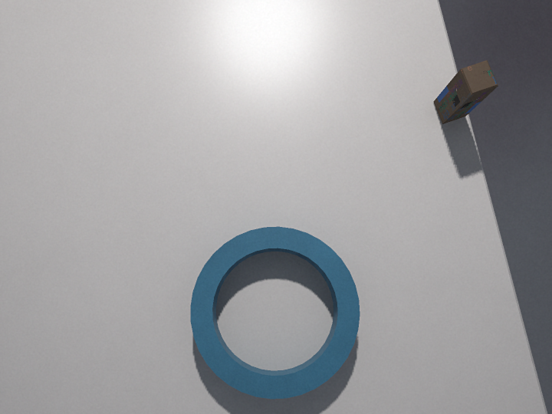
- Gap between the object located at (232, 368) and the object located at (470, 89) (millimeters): 118
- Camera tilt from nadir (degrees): 9
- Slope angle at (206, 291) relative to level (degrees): 0
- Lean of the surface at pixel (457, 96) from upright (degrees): 0
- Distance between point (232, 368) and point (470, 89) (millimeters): 216
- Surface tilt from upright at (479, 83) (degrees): 90
